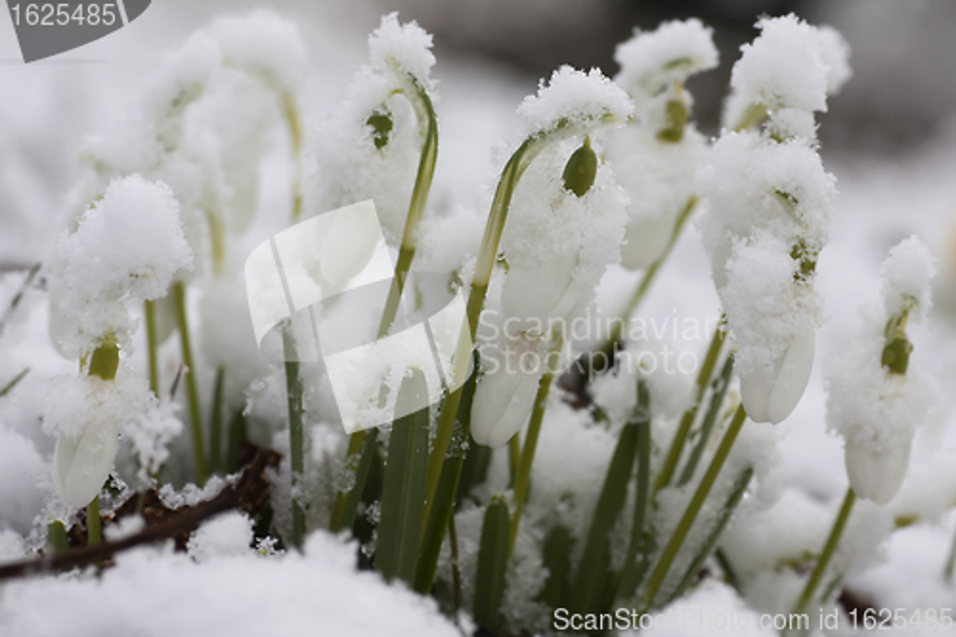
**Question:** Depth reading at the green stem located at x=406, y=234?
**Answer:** Approx. 163 millimeters.

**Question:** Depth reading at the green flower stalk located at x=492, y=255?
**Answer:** Approx. 151 millimeters.

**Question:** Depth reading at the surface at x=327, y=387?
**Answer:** Approx. 175 millimeters.

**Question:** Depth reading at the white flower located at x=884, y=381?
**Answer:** Approx. 172 millimeters.

